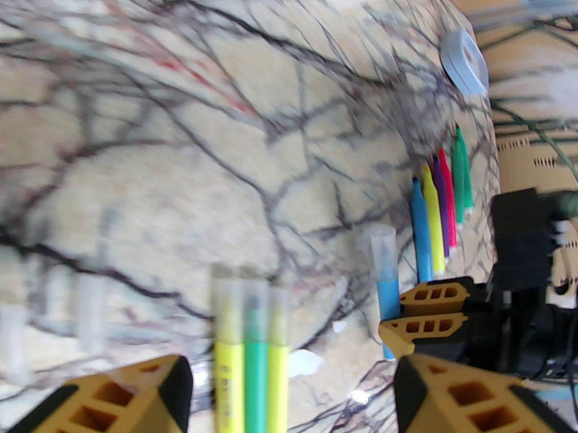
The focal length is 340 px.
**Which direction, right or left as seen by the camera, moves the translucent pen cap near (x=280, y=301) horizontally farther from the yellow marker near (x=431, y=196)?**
Left.

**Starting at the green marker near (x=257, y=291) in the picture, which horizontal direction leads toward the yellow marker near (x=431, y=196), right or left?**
Right.

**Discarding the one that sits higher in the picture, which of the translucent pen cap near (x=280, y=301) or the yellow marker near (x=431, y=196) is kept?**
The translucent pen cap.

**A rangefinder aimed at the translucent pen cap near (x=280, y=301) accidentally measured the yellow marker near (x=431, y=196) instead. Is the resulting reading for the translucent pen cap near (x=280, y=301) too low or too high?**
Too high.

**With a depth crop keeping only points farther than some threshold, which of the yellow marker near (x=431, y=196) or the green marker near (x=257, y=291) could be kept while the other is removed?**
The yellow marker.

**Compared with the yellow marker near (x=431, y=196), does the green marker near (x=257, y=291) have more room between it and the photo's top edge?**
Yes.

